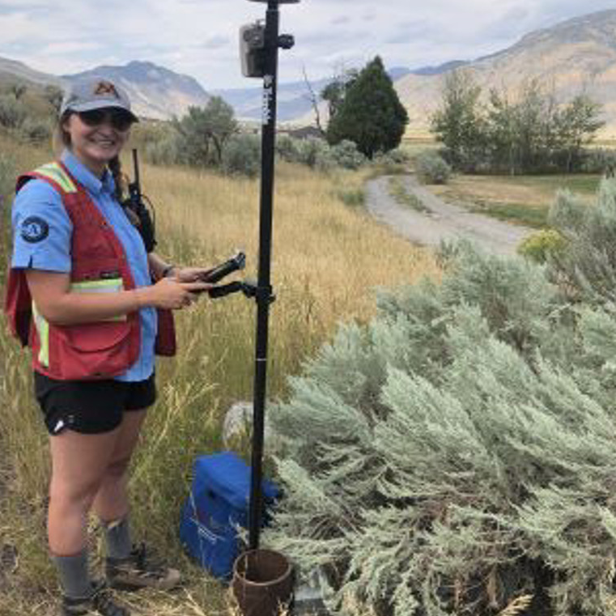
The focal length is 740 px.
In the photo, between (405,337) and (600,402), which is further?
(405,337)

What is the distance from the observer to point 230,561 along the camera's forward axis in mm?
2946

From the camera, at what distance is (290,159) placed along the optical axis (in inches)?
1364

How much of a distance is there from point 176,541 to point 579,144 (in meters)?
44.8

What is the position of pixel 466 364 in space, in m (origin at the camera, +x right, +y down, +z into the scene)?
(0.59, 0.21, 2.75)

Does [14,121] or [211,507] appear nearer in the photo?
[211,507]

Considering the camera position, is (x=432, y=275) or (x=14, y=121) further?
(x=14, y=121)

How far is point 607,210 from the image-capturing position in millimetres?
4017

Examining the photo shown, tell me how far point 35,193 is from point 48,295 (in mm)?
317

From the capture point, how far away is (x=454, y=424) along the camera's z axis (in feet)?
8.25

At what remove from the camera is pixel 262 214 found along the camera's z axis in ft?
7.88

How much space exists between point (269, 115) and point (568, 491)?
1487 mm

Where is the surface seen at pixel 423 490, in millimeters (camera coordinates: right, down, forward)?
(385, 605, 2445)

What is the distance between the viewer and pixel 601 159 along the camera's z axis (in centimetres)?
4298

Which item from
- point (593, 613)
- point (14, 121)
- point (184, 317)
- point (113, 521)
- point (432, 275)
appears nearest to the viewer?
point (593, 613)

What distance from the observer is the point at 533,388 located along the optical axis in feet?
8.34

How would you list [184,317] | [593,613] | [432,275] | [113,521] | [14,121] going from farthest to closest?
[14,121] > [432,275] > [184,317] > [113,521] > [593,613]

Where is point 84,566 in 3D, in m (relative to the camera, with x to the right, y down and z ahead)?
(-0.80, 0.93, 2.64)

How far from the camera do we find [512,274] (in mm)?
3511

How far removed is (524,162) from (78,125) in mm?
43874

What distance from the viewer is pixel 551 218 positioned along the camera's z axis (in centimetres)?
444

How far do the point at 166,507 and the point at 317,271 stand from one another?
3651 mm

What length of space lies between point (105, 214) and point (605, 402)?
181 centimetres
